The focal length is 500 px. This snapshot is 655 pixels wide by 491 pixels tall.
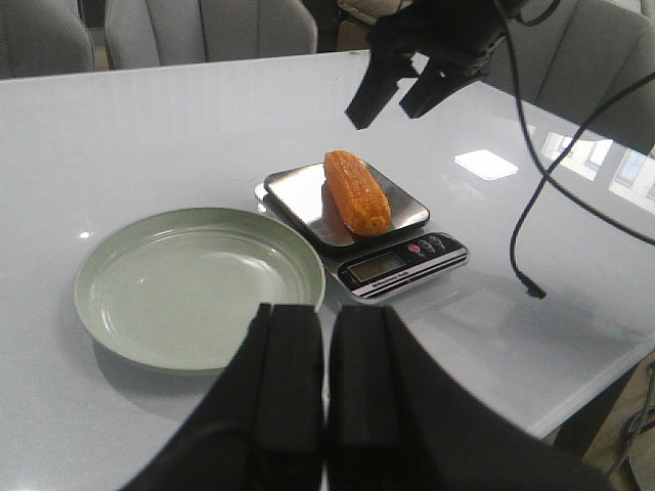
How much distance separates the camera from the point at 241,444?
0.069m

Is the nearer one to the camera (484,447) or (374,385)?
(484,447)

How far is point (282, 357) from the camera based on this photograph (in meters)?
0.091

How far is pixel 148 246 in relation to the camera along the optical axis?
46.6 centimetres

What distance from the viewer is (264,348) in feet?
0.307

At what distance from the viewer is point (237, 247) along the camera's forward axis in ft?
1.593

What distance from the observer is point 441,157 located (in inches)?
28.49

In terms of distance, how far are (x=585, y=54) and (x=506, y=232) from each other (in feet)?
2.209

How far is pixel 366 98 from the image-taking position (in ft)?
1.274

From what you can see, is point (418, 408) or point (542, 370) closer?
point (418, 408)

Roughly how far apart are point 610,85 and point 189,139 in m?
0.856

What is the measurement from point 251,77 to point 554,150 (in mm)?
527

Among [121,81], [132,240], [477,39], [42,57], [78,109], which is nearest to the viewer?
[477,39]

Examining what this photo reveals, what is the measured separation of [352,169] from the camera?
500 millimetres

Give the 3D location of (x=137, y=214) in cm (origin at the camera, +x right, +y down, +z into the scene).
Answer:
(-20.0, -0.9, 52.8)

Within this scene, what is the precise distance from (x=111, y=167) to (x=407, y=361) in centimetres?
58.6

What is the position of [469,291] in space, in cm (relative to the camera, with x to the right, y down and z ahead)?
(13.7, 6.6, 48.8)

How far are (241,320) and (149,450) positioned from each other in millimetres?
117

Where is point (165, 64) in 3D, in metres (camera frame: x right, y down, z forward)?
(-0.374, -0.362, 1.159)

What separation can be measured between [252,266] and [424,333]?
0.166 metres

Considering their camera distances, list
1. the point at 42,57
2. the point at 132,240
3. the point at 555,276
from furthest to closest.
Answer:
1. the point at 42,57
2. the point at 555,276
3. the point at 132,240

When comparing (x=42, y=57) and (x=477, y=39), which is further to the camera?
(x=42, y=57)

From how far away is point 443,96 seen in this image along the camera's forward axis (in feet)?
1.408
